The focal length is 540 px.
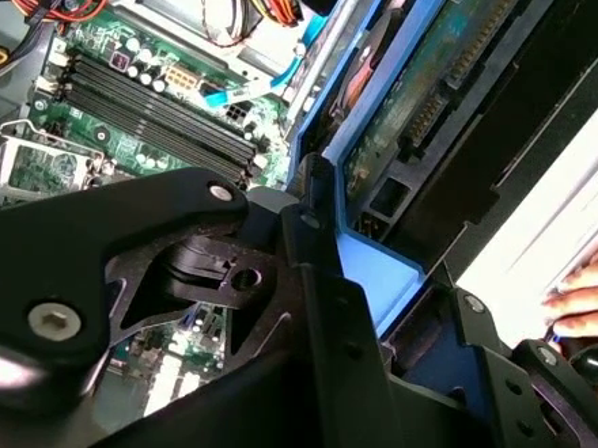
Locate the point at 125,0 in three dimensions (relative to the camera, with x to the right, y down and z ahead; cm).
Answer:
(-11.1, -14.4, 35.8)

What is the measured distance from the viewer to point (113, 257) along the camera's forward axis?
82mm

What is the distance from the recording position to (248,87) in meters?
0.32

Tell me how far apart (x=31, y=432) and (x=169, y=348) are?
0.43 meters

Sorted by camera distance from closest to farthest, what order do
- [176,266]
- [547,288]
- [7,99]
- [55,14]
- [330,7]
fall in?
[176,266], [330,7], [55,14], [7,99], [547,288]

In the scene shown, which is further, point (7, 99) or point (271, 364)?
point (7, 99)

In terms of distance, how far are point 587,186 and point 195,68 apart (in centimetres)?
30.6

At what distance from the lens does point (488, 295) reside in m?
0.46

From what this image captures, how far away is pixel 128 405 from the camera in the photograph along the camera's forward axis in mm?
413

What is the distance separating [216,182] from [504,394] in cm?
6.9

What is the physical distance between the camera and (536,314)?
0.46 meters

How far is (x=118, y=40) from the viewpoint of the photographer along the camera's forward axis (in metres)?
0.36

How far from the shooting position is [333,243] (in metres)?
0.12

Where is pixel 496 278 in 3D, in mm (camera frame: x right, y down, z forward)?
(169, 47, 449)

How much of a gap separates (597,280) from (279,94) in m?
0.29

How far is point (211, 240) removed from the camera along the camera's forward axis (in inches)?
4.11

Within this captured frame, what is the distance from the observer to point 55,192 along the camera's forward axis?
41.3cm

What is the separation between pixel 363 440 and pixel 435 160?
86 mm

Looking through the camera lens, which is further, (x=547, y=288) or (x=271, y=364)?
(x=547, y=288)

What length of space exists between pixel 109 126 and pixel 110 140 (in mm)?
11

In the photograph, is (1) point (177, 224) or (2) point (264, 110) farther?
(2) point (264, 110)

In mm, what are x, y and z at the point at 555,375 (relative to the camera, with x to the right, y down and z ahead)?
(54, 32, 108)

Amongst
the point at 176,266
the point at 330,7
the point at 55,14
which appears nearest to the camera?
the point at 176,266
